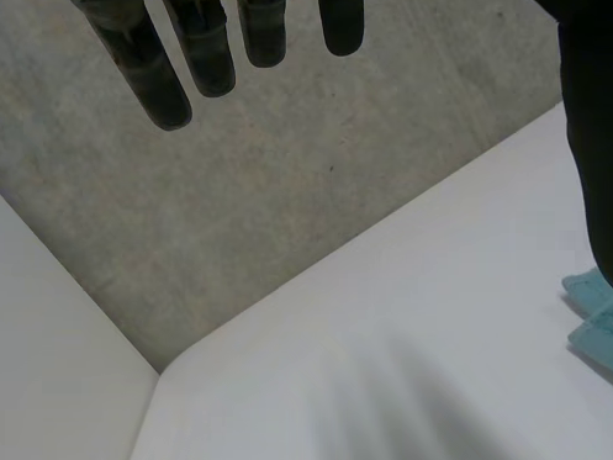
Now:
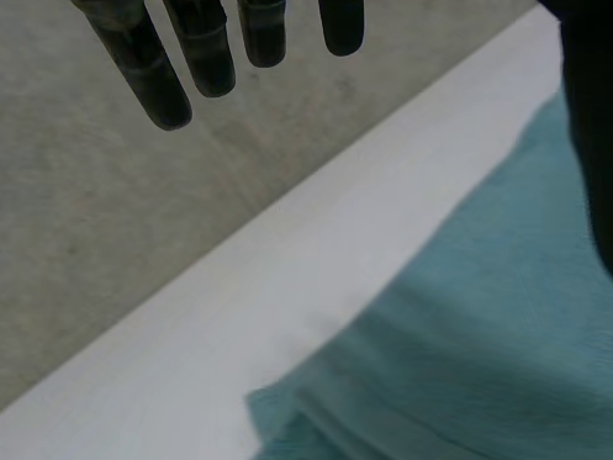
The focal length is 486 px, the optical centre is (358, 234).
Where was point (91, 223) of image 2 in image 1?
[349, 145]
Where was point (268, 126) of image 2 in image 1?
[506, 65]
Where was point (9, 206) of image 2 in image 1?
[291, 125]
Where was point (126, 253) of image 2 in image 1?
[372, 174]
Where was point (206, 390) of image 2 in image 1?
[479, 287]
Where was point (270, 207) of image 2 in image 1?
[501, 144]
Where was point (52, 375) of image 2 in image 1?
[308, 270]
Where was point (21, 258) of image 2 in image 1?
[295, 170]
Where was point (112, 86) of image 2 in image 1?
[378, 23]
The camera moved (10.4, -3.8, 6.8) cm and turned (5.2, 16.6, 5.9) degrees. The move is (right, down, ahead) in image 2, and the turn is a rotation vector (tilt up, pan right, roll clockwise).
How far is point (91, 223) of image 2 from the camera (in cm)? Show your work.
Match in image 1: (349, 145)
Lens distortion: small
Corrected for the turn = (349, 145) rotated by (-5.2, -16.6, -5.9) degrees = (197, 196)
Shift in x = 197 - 91 = 106 px
Pixels from centre = 197 - 358 = -161 px
Depth = (focal length × move right - pixels from centre × move ahead) / shift = (486 × 10.4 - (-161) × 6.8) / 106 = (5054.4 - (-1094.8)) / 106 = 6149.2 / 106 = 58.0 cm
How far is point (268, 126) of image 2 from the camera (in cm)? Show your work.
Match in image 1: (506, 65)
Lens distortion: small
Corrected for the turn = (506, 65) rotated by (-5.2, -16.6, -5.9) degrees = (345, 112)
Shift in x = 345 - 268 = 77 px
Pixels from centre = 345 - 358 = -13 px
Depth = (focal length × move right - pixels from centre × move ahead) / shift = (486 × 10.4 - (-13) × 6.8) / 77 = (5054.4 - (-88.4)) / 77 = 5142.8 / 77 = 66.8 cm
